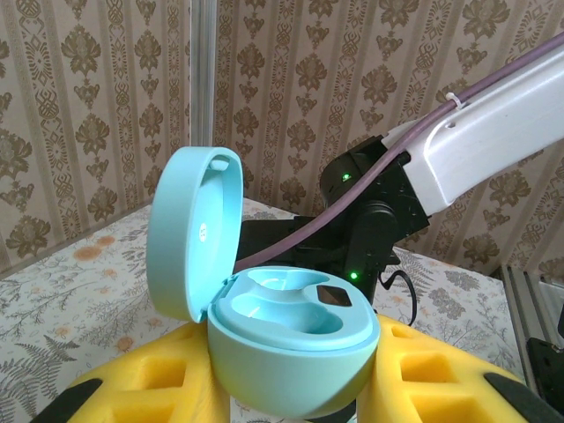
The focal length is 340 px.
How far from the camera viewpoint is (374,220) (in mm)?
233

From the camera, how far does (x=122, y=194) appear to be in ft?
2.295

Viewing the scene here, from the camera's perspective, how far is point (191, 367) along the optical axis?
2.56 inches

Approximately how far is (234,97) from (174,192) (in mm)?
779

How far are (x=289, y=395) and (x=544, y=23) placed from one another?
697 millimetres

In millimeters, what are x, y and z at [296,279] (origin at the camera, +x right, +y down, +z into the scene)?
(3, 20, 101)

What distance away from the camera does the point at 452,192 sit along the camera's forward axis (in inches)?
9.63

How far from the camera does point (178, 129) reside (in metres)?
0.803

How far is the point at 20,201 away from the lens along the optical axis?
51.8 centimetres

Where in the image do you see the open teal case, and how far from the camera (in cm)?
(295, 352), 6.1 cm

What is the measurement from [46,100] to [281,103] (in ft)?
1.418

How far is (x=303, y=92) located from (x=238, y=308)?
2.307 ft

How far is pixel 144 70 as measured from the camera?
658 millimetres

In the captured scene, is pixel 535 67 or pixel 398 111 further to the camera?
pixel 398 111

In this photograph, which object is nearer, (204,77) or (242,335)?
(242,335)

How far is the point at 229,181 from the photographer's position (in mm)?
103

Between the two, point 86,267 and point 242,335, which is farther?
point 86,267

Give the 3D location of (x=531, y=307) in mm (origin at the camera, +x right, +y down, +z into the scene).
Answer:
(423, 163, 582)
